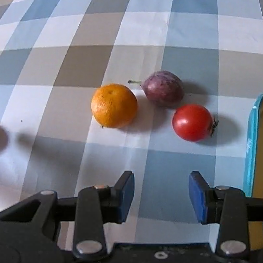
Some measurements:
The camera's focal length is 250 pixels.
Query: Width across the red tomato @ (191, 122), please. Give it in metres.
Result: 0.04 m.
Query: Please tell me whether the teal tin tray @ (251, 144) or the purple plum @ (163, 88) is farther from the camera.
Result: The purple plum.
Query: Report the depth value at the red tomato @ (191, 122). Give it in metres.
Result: 0.21 m.
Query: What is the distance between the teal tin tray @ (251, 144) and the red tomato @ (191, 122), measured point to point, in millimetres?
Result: 55 mm.
